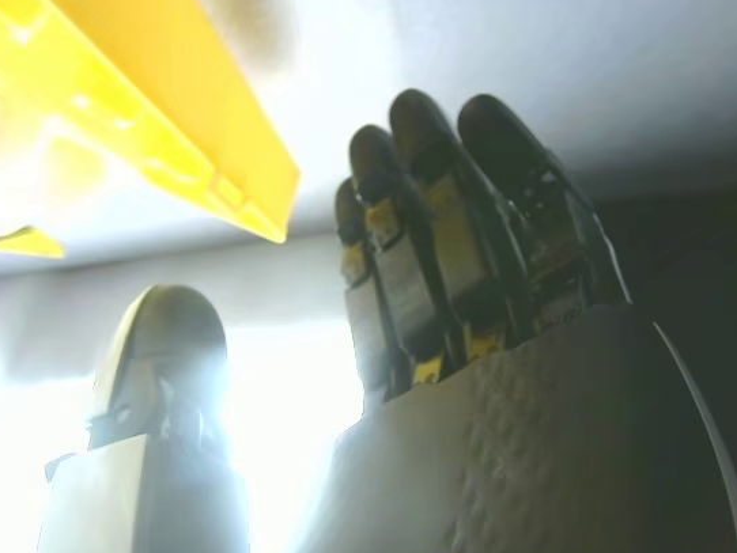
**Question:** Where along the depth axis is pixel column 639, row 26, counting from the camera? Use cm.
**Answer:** Its depth is about 20.5 cm.

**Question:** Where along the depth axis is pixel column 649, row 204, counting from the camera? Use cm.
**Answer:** Its depth is about 39.4 cm.

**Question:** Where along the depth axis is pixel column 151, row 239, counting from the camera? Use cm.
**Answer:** Its depth is about 43.0 cm.

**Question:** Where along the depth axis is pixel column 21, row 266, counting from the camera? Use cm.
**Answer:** Its depth is about 47.4 cm.

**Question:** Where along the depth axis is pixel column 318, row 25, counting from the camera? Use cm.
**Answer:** Its depth is about 20.2 cm.

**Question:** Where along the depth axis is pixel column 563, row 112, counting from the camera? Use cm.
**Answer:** Its depth is about 26.8 cm.

